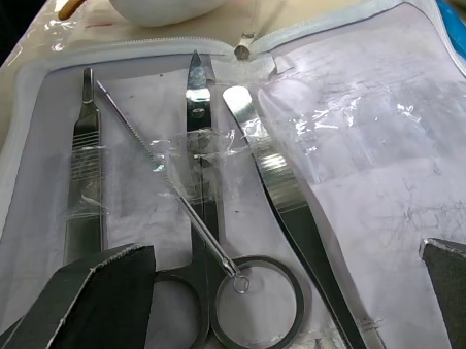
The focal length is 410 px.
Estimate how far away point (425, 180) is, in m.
0.125
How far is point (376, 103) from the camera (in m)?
0.152
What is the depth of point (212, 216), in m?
0.124
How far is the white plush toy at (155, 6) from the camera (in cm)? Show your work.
Actual size ≈ 5.3 cm
Endpoints: (112, 6), (221, 6)
Apparent size = 221 - 112 = 109 px
Distance = focal length · actual size / apparent size = 410 · 5.3 / 109 = 19.9 cm
